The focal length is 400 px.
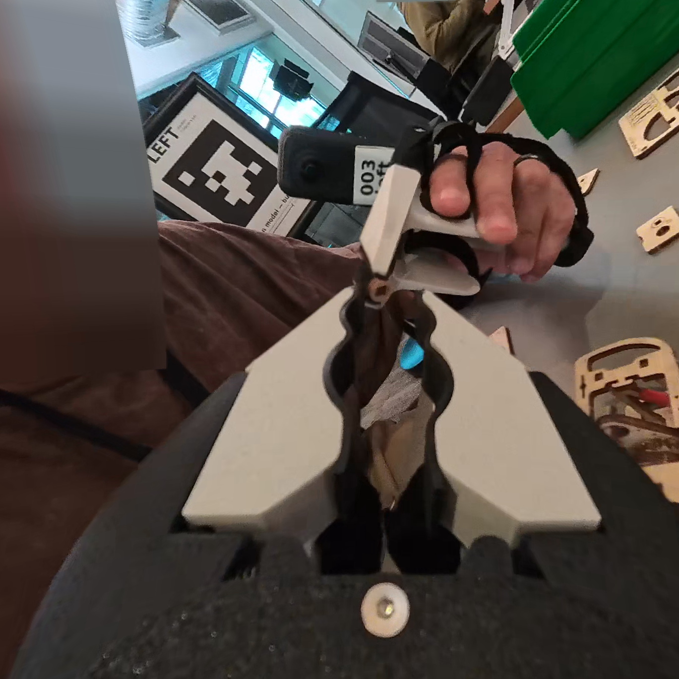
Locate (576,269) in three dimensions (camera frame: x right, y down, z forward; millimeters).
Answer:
(184, -54, 284)

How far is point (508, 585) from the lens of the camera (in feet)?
0.16

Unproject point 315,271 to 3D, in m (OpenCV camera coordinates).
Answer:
(-0.022, -0.078, 0.461)

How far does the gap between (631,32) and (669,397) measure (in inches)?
14.71

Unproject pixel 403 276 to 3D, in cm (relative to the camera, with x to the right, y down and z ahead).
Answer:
(3.2, -2.9, 18.4)

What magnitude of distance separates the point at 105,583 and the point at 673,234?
29.4 centimetres

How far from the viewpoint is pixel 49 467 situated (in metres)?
0.30

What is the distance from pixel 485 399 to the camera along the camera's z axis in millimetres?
83

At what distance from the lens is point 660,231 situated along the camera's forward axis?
0.743 ft

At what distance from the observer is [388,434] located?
1.437 ft

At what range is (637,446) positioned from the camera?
5.02 inches

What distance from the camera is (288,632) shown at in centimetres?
4.9

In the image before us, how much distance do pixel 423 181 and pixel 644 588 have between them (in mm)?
178

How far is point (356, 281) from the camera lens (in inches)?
6.43

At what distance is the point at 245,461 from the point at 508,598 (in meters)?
0.05

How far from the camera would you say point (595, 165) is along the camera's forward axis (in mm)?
341

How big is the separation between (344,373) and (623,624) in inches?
2.85

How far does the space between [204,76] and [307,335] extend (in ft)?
16.36
